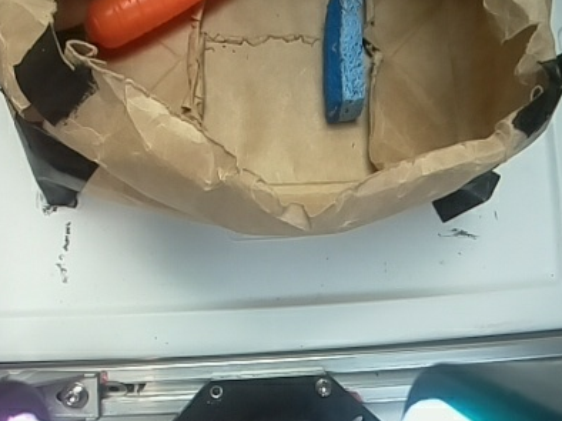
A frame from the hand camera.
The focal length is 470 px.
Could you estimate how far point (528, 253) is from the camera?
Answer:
29.8 cm
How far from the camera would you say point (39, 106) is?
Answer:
16.3 cm
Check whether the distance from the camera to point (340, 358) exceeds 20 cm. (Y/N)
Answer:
Y
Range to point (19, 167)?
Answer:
26.7 cm
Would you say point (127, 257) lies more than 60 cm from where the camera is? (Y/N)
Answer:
N
